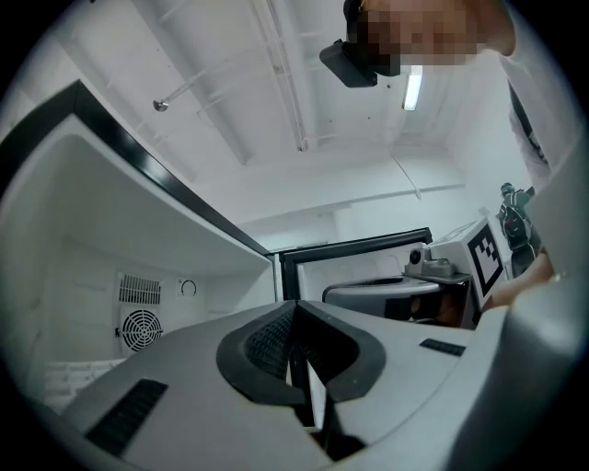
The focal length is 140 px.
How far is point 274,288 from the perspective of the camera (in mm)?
322

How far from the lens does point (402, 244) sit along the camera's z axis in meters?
0.32

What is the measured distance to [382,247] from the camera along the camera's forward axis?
314 mm

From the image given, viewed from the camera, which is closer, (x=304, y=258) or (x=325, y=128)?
(x=304, y=258)

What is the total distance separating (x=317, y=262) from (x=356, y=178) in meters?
2.48

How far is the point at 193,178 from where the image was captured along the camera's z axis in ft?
10.06

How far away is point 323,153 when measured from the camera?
2.71 m

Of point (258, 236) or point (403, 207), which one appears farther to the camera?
point (258, 236)

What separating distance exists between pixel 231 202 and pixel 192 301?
281.7 cm

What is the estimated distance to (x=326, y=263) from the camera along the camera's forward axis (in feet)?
1.07

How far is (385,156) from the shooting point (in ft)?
7.77

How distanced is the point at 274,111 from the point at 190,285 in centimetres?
305.5

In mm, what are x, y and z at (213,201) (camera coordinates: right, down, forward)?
(-1916, -786, 2916)

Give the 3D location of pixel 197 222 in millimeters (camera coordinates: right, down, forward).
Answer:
(-117, -15, 146)

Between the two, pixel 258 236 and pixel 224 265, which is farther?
pixel 258 236

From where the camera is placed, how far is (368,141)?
2.60 metres

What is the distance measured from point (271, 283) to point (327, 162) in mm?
2850
